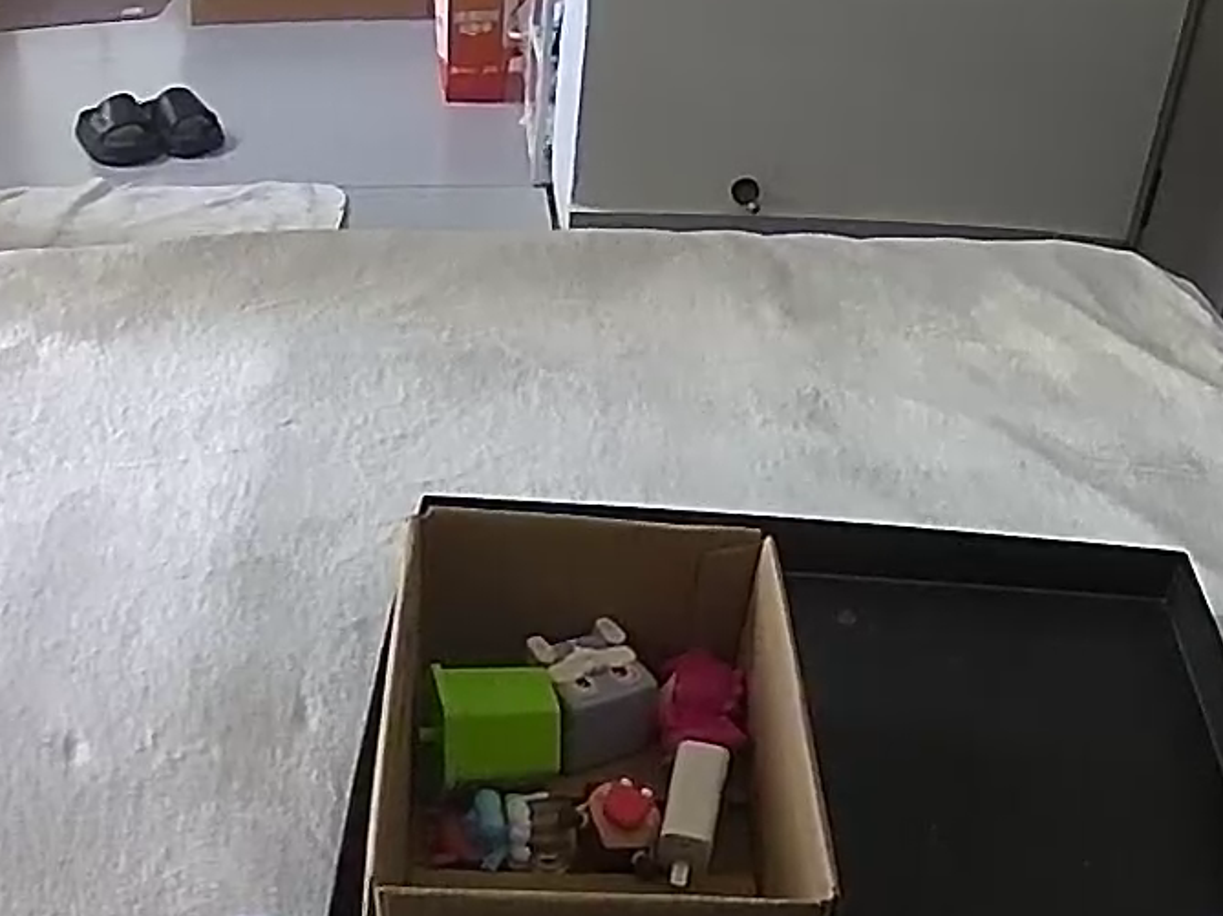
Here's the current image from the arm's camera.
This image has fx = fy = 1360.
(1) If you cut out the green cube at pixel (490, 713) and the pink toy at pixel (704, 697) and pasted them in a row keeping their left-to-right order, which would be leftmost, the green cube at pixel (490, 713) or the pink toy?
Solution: The green cube.
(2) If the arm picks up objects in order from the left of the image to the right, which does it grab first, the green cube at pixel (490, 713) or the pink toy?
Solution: The green cube.
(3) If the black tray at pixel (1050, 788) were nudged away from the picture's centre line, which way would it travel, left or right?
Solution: Right.
